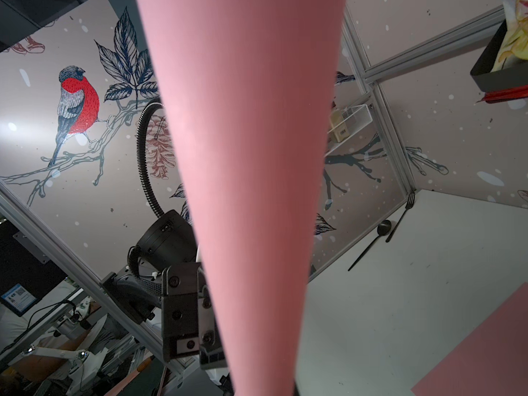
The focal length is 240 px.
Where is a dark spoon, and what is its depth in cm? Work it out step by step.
Location: (383, 228)
Opposite edges: (347, 270), (390, 221)
Apparent size = √((390 - 347)² + (270 - 221)²) = 65 px
Actual size ≈ 20.1 cm
Depth = focal length · actual size / apparent size = 240 · 20.1 / 65 = 74.2 cm
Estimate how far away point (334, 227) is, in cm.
90.2
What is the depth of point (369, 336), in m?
0.562
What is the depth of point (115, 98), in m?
0.650
